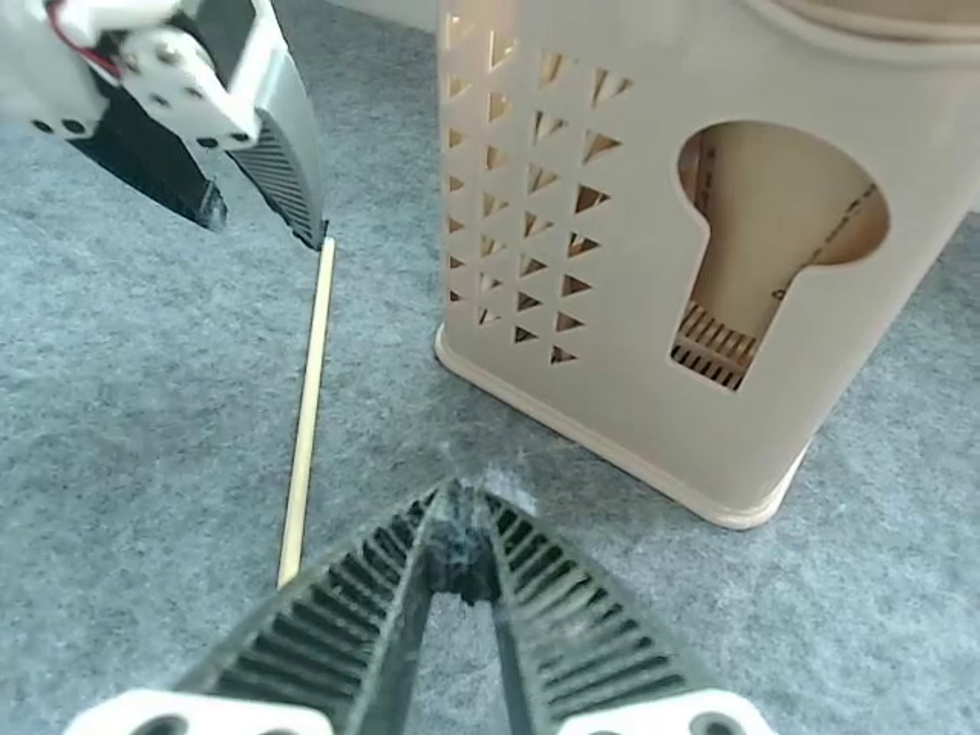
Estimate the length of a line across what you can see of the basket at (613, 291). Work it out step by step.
True span ~ 14.7 cm
Edge pixels: (446, 264), (931, 264)
Apparent span = 931 - 446 = 485 px
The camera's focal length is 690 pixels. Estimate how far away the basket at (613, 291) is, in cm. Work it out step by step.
Distance from the camera = focal length * true span / apparent span = 690 * 14.7 / 485 = 20.9 cm
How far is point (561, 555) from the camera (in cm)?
10.8
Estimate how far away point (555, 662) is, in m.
0.087
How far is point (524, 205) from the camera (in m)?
0.204
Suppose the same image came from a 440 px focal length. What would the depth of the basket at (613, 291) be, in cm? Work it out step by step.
Distance from the camera = focal length * true span / apparent span = 440 * 14.7 / 485 = 13.3 cm
